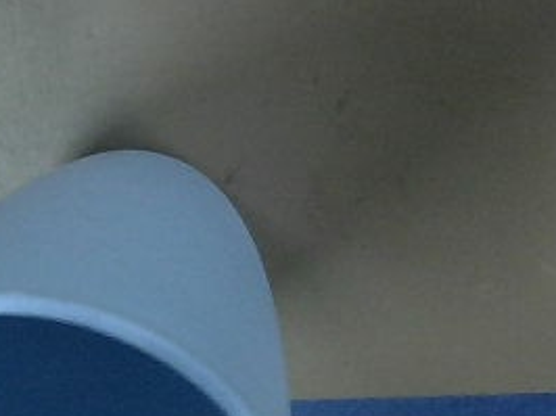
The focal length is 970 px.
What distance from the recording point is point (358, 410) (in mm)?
249

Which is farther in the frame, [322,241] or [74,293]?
[322,241]

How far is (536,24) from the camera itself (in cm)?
21.4

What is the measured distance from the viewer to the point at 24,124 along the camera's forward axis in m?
0.22

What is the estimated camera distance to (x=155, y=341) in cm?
12.5

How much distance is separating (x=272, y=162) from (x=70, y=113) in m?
0.05

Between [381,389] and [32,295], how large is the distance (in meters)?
0.14

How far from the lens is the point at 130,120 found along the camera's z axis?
22.3 cm

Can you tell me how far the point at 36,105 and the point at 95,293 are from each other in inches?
4.12

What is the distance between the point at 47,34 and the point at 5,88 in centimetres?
1.6

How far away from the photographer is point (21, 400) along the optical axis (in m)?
0.21

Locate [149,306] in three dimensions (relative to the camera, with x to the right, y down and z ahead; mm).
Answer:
(-17, 13, 132)

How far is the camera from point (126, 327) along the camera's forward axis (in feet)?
0.41

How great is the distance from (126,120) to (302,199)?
0.04m

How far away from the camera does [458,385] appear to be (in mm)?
246

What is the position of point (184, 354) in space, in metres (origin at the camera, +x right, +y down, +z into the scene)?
(-0.012, 0.019, 0.126)

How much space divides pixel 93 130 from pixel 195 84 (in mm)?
27

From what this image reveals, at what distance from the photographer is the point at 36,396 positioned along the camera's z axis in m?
0.22

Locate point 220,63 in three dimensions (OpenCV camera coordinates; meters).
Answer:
(-0.013, -0.032, 0.218)

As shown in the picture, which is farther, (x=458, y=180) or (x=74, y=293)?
(x=458, y=180)
